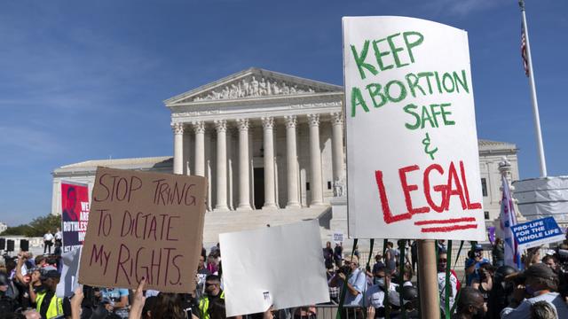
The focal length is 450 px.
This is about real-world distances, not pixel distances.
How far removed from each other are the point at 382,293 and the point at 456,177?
4.87 m

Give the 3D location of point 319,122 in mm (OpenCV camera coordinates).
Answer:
(3940, -4139, 51031)

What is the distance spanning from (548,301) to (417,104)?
2.59 metres

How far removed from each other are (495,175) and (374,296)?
2410 inches

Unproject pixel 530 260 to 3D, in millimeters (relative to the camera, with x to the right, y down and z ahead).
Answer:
(3835, 1568, 7070)

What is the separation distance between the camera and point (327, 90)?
164 ft

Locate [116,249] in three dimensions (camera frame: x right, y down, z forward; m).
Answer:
(-1.45, 0.78, 3.93)

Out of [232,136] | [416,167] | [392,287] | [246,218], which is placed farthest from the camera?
[232,136]

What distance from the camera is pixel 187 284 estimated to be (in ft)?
12.4

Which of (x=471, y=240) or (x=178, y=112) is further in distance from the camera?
(x=178, y=112)

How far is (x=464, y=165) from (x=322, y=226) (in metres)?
36.8

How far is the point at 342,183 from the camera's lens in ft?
138

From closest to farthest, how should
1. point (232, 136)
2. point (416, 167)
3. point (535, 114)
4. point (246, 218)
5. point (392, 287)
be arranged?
point (416, 167)
point (392, 287)
point (535, 114)
point (246, 218)
point (232, 136)

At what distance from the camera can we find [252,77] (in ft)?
171

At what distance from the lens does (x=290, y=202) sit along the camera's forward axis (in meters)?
49.2

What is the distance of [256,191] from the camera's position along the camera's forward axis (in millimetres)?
57250

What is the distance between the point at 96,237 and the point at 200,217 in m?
0.93

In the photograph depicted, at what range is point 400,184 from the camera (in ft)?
8.66

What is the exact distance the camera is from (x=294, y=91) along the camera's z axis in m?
50.9

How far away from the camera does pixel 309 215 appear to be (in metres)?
45.5

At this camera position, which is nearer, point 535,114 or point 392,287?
point 392,287

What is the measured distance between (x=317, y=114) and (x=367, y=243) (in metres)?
21.9

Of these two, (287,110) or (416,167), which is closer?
(416,167)
